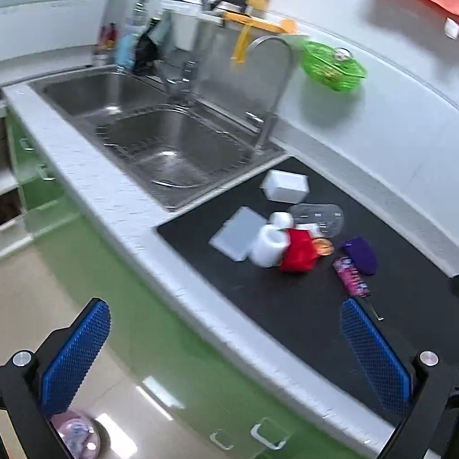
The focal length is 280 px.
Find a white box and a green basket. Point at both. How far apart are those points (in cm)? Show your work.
White box: at (285, 187), depth ≈ 48.6 cm
Green basket: at (340, 75), depth ≈ 48.2 cm
Difference in the image plane ≈ 27.7 cm
Depth difference = 48.6 − 48.2 = 0.4 cm
Total distance = √(difference in the image plane² + depth difference²) = √(27.7² + 0.4²) = 27.7 cm
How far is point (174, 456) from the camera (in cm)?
72.2
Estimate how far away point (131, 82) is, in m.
0.879
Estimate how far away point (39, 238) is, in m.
0.981
